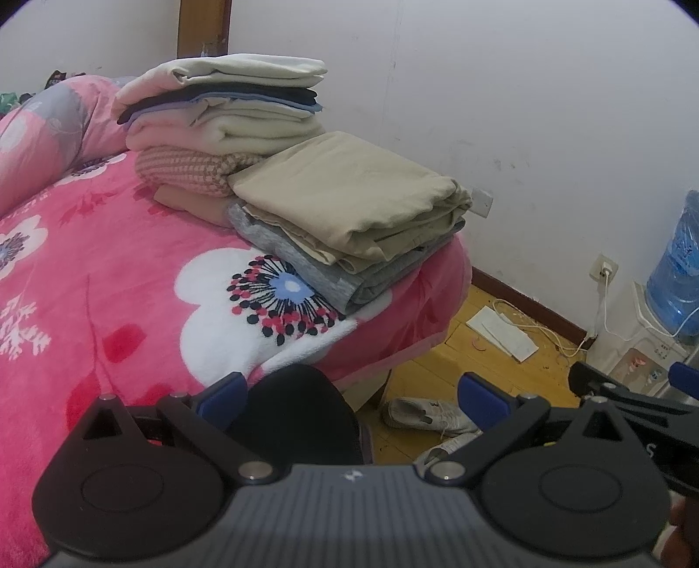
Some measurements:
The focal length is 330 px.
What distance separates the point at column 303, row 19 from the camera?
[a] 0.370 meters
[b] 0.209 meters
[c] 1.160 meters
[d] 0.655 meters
[c]

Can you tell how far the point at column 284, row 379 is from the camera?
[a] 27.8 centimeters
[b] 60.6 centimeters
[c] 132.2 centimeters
[a]

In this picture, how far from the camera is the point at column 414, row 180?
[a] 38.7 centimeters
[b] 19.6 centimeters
[a]

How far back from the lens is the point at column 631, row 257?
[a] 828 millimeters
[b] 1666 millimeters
[a]

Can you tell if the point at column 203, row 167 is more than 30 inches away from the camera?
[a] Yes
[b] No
[b]

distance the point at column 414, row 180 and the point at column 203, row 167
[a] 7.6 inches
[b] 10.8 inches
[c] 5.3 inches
[b]

